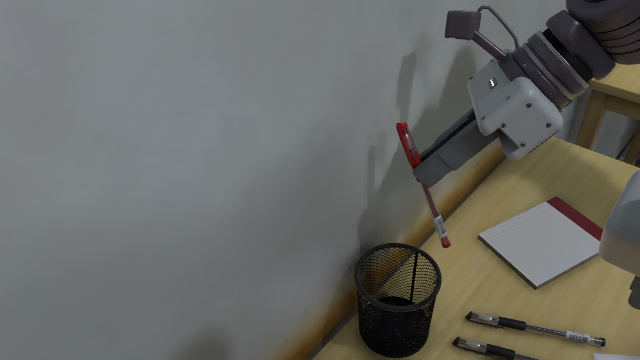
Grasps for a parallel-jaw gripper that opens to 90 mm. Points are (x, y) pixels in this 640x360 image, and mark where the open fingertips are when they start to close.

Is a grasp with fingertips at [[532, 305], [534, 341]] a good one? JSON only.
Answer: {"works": false, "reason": "slips"}

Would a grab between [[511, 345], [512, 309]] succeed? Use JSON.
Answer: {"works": true}

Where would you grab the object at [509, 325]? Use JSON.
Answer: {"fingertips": [[521, 308], [521, 345]]}

